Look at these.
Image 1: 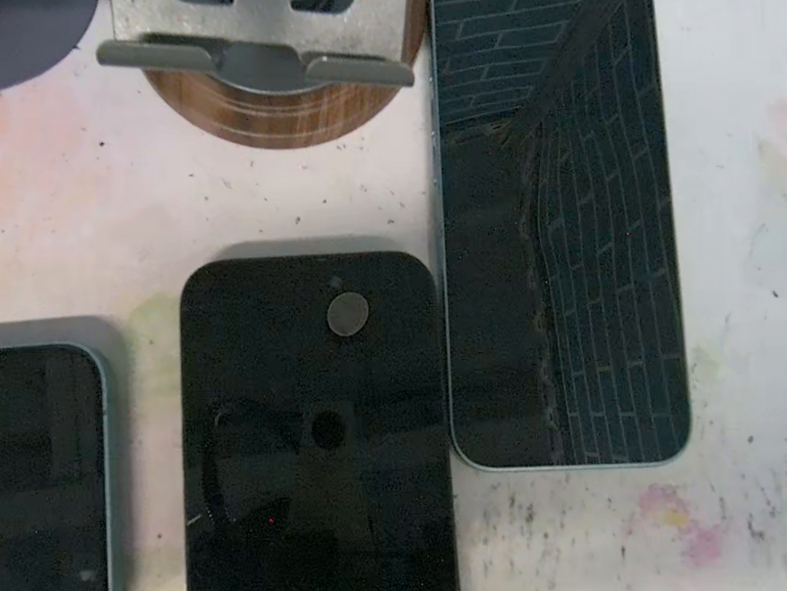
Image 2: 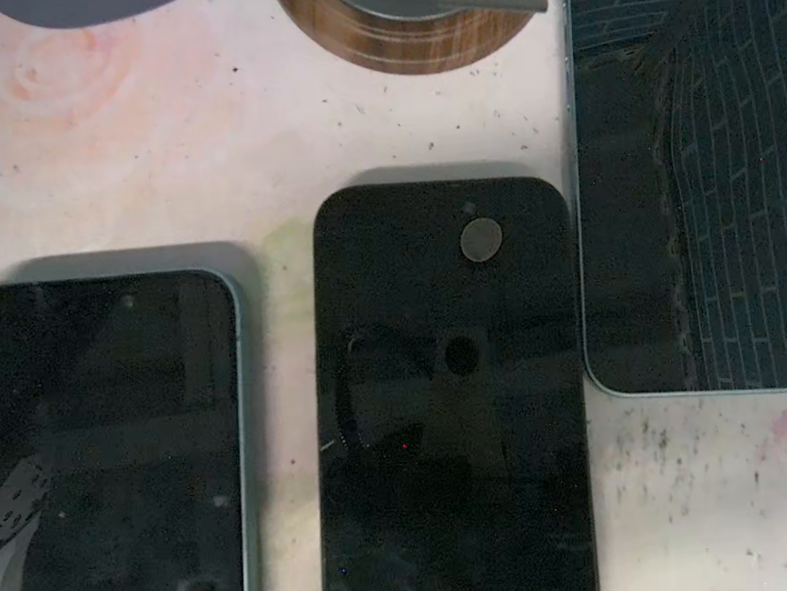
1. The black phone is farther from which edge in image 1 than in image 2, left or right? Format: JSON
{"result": "right"}
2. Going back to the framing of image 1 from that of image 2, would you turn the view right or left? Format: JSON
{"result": "right"}
